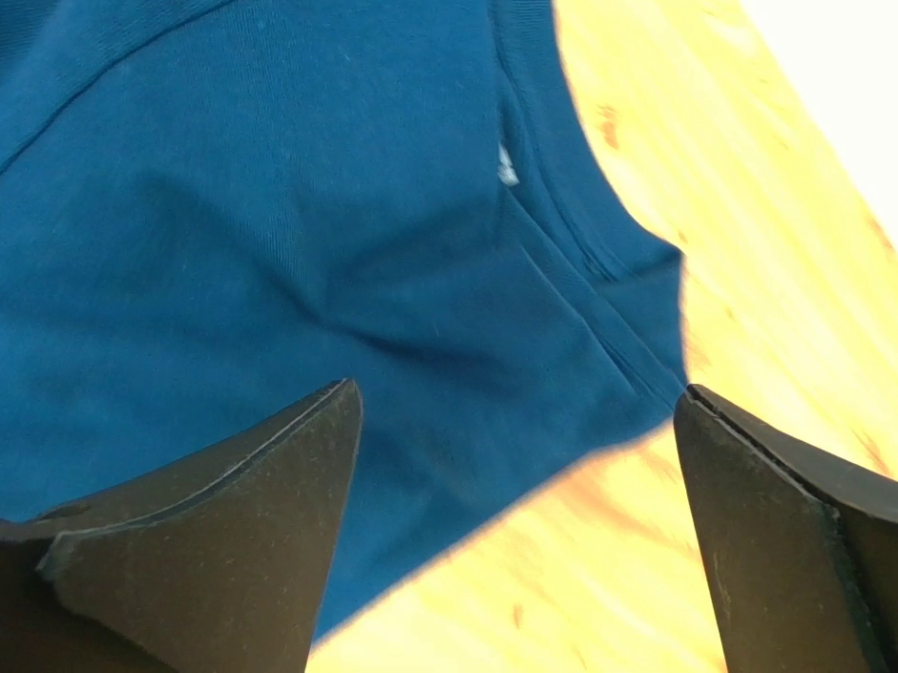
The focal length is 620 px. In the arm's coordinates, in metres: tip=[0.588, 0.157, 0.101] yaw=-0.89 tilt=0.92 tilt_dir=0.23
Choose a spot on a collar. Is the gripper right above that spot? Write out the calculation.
Collar: pixel (589, 259)
Spot straight below the gripper: (416, 364)
Offset right in the picture ≈ 0.071 m
Offset up in the picture ≈ 0.035 m
Picture right, in the arm's axes = (cos(yaw), sin(yaw)) = (cos(-0.89), sin(-0.89)) = (0.629, -0.777)
Picture up, in the arm's axes = (-sin(yaw), cos(yaw)) = (0.777, 0.629)
Move = offset right × picture right + offset up × picture up = 0.071 × (0.629, -0.777) + 0.035 × (0.777, 0.629) = (0.072, -0.033) m
Target = tip + move = (0.588, 0.157) + (0.072, -0.033) = (0.660, 0.124) m
Length of the move = √(0.072² + (-0.033)²) = 0.079 m
Lined up (within 0.02 m)? 0.079 ≥ 0.02, so no
